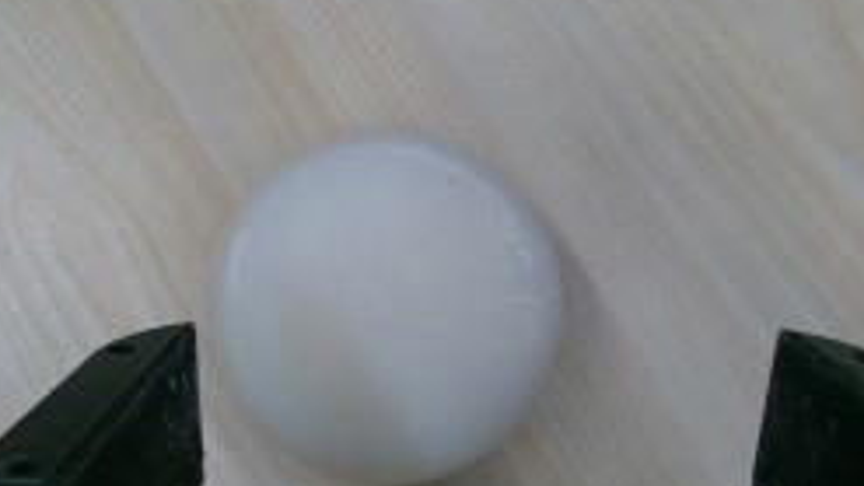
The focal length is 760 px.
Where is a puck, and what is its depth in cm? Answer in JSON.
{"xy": [386, 305], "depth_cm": 13.2}
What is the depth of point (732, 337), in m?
0.172
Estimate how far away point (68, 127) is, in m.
0.169
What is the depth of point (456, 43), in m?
0.174
